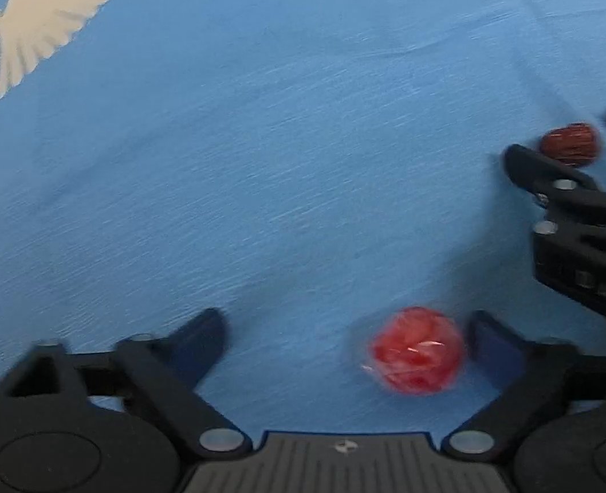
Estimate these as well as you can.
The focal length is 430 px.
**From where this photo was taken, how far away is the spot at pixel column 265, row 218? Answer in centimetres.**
I'd estimate 17.2 cm.

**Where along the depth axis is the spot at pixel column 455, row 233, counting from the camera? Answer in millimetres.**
The camera is 160 mm from the spot at pixel column 455, row 233.

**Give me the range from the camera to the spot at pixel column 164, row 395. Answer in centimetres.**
It's about 7.9 cm away.

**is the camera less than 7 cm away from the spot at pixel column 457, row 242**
no

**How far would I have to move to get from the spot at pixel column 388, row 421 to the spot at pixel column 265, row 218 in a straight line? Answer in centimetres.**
Around 9.2 cm, point to point.

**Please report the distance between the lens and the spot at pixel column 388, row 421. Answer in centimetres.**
Around 13.8 cm.

